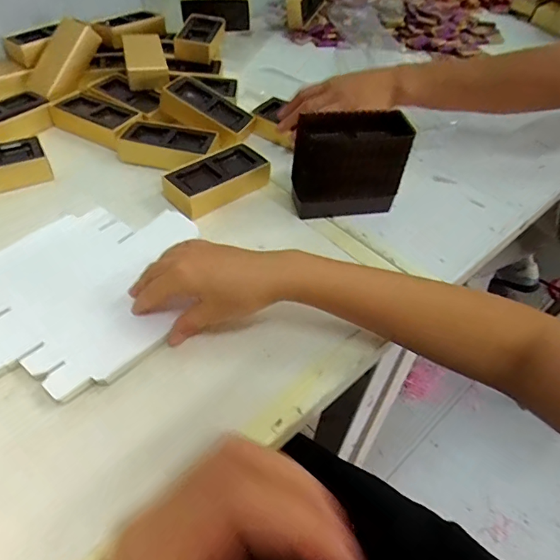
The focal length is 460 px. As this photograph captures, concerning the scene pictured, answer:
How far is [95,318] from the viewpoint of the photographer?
0.40 metres

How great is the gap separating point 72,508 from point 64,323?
0.15m

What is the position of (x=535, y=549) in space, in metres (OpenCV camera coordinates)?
(0.540, 0.570, 0.985)

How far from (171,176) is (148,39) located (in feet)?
0.97

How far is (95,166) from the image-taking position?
1.853 ft

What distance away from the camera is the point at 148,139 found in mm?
568

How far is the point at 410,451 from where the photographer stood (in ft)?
3.60

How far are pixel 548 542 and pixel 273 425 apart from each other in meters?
0.96

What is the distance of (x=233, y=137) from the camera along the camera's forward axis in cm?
58.3

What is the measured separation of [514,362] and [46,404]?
0.34 metres

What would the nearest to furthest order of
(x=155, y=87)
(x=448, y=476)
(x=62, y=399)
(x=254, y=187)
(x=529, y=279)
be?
(x=62, y=399)
(x=254, y=187)
(x=155, y=87)
(x=448, y=476)
(x=529, y=279)

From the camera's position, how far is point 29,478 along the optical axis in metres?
0.31

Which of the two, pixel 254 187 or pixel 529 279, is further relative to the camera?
pixel 529 279

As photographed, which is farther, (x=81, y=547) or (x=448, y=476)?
(x=448, y=476)

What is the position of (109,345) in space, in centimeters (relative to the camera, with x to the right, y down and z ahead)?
(-14.1, 5.4, 37.8)

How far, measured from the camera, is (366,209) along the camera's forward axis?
517 mm

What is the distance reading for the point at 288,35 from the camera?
0.89 m

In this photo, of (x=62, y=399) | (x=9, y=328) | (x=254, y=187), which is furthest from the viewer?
(x=254, y=187)

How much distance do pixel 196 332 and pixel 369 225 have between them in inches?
9.22

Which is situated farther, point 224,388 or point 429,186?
point 429,186

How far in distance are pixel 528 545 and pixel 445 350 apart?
90.5 cm

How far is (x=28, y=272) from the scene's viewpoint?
1.393 feet

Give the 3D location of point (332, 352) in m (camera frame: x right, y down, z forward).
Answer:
(0.045, 0.063, 0.399)
